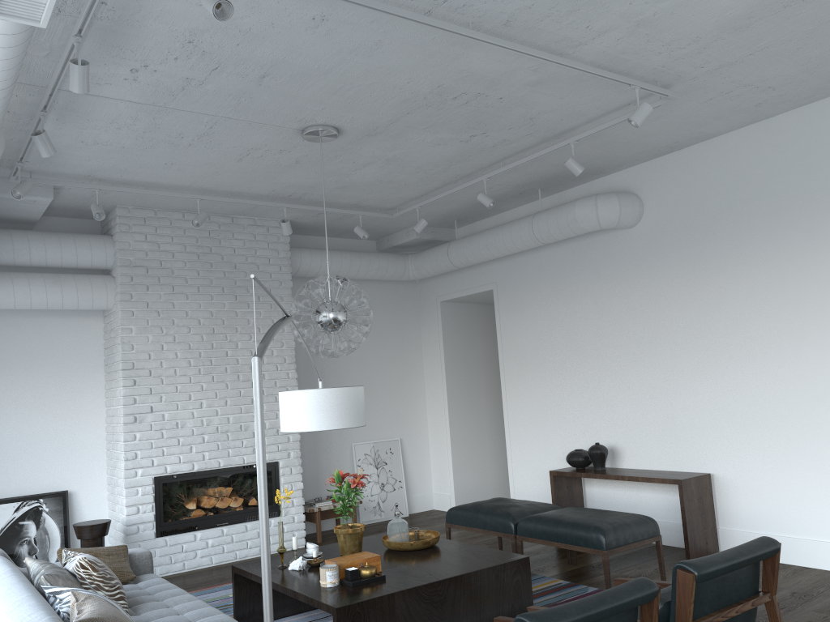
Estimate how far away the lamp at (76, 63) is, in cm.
330.7
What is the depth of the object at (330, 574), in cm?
392.3
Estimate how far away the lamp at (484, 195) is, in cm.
604.6
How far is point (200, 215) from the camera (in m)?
5.968
